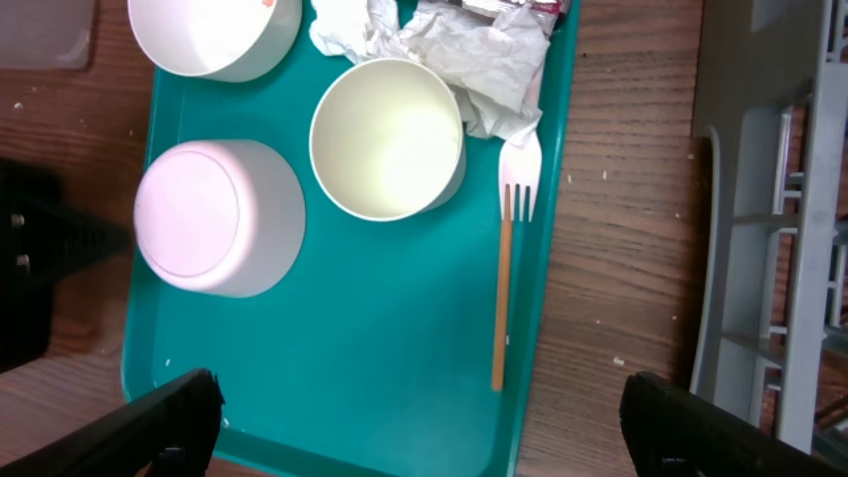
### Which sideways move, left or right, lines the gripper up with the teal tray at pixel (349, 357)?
Left.

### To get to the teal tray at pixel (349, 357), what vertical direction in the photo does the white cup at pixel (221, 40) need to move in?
Down.

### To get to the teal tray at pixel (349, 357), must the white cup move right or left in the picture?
Right.

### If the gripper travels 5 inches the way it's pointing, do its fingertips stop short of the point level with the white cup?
Yes.

